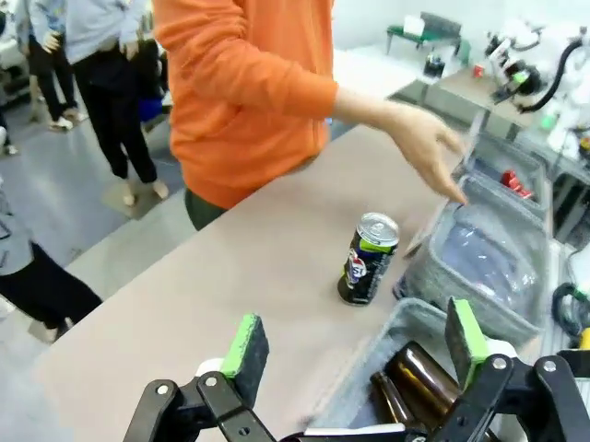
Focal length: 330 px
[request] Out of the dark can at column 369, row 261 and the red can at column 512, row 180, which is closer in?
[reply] the dark can
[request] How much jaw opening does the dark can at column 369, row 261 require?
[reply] 55mm
